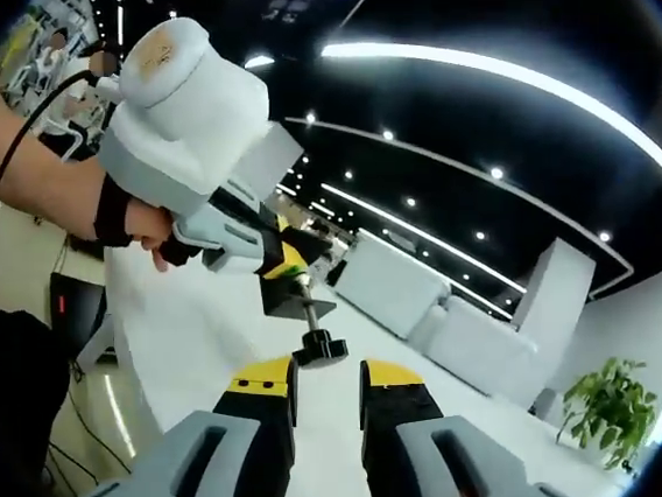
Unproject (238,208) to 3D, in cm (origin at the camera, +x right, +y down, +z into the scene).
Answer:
(-6.4, -2.7, 15.9)

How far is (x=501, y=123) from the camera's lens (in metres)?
1.876

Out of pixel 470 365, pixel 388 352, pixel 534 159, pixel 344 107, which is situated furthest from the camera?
pixel 344 107

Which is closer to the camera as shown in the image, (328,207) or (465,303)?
(465,303)

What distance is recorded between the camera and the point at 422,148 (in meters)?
3.013

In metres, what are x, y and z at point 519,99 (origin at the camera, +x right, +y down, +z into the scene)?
(1.786, -1.384, 1.478)

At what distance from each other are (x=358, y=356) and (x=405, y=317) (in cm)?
51.3

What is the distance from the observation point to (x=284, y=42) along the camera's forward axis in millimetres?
571

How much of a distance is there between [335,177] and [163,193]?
5.325 metres

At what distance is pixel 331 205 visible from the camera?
527.0cm

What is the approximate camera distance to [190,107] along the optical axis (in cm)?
6.3

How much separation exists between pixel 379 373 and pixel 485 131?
2.988 m

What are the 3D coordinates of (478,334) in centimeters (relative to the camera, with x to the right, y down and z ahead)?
(50.6, 29.9, 70.1)

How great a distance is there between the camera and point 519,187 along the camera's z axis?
7.808 feet

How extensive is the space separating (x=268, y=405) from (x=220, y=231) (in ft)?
0.298

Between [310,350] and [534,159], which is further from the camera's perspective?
[534,159]

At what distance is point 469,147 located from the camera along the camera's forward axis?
8.226 feet

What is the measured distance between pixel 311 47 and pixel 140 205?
74.8cm

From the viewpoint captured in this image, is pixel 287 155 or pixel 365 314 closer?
pixel 365 314

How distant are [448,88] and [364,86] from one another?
1.139 m

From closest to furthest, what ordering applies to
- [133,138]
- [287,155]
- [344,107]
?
[133,138] < [344,107] < [287,155]

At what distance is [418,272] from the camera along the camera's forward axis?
2.791ft

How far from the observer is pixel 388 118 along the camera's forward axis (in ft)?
9.731
